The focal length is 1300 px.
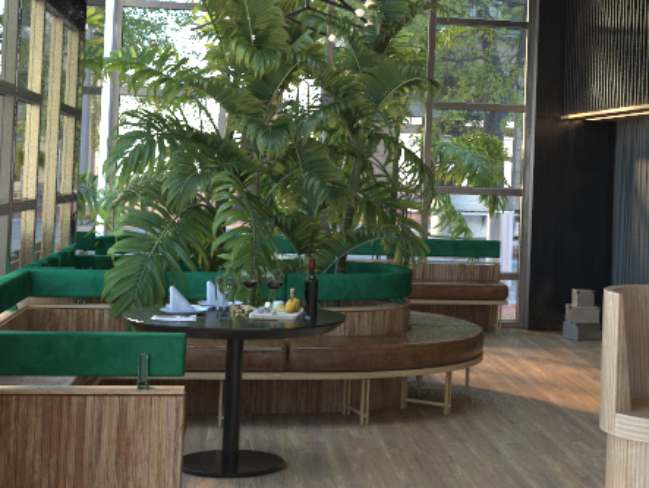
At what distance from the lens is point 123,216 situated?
7920 mm

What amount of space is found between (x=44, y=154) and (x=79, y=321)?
102 centimetres

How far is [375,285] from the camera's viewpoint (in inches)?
323

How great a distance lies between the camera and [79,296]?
7.99 meters

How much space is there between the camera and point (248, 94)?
8.40 meters

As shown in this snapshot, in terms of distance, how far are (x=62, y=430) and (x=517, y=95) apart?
8.11 m

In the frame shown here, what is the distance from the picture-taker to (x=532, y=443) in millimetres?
7308

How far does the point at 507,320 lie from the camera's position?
12.6 m

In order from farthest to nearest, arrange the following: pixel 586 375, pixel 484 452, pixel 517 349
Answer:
pixel 517 349 > pixel 586 375 > pixel 484 452

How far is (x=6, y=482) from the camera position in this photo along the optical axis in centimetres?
515

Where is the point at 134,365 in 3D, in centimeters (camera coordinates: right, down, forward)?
(-72, 46, 518)

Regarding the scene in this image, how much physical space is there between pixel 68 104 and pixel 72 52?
32 cm

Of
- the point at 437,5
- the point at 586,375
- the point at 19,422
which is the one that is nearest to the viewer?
the point at 19,422

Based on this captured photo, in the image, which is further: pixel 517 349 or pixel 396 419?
pixel 517 349

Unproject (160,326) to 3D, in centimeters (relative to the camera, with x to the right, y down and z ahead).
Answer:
(-75, 37, 623)

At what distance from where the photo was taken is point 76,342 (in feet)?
16.9

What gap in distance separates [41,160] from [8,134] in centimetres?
25

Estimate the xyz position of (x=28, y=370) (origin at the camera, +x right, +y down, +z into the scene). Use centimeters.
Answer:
(-110, 47, 516)

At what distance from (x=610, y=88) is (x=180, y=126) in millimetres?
3994

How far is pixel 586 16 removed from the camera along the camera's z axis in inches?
452

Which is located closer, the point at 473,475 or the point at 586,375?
the point at 473,475

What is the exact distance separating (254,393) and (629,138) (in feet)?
16.9
